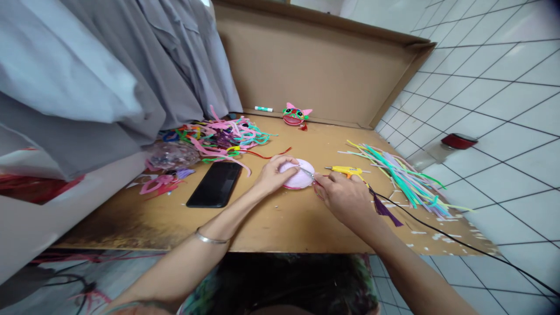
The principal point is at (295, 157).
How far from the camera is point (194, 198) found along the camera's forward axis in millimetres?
306

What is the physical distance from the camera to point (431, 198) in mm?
405

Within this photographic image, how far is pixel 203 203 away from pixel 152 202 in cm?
11.3

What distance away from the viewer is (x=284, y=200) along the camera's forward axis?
0.347 m

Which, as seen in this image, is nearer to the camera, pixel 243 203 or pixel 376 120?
pixel 243 203

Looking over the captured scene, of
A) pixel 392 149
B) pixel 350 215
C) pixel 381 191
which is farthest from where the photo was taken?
pixel 392 149

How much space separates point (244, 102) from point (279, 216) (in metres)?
0.754

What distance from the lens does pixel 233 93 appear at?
54.9 cm

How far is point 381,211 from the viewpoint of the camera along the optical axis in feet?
1.197

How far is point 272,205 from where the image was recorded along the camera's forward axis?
33.5cm

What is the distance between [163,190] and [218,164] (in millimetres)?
140

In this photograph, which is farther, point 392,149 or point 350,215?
point 392,149

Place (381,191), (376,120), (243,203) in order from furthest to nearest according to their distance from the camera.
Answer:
(376,120) → (381,191) → (243,203)

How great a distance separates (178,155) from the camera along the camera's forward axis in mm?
332

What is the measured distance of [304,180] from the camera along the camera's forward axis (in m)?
0.323

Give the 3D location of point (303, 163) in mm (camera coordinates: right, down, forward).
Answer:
(19, 20, 328)

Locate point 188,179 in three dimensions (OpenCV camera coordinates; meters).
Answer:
(-0.282, 0.075, 0.358)

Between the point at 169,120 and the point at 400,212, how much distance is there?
0.658 metres

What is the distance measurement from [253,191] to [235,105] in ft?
1.749

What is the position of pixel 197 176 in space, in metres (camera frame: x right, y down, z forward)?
(-0.265, 0.068, 0.367)

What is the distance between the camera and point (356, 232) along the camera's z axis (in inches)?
7.67

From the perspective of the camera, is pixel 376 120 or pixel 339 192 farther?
pixel 376 120

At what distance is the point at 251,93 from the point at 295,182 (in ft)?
2.395
